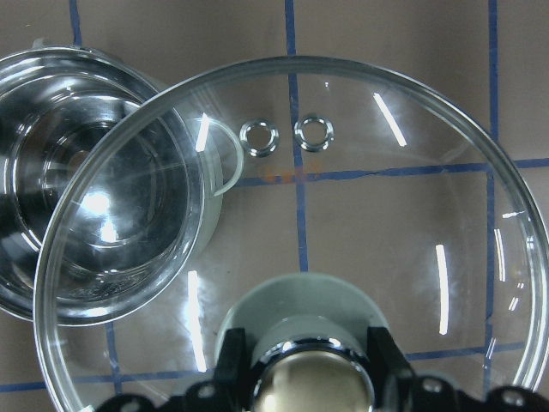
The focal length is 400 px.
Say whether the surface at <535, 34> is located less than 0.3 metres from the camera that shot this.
No
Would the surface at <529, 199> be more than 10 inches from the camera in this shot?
No
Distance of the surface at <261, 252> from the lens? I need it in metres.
0.483 metres
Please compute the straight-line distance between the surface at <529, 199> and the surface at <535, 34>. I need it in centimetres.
37.8 centimetres
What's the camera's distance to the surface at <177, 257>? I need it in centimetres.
38.4 centimetres
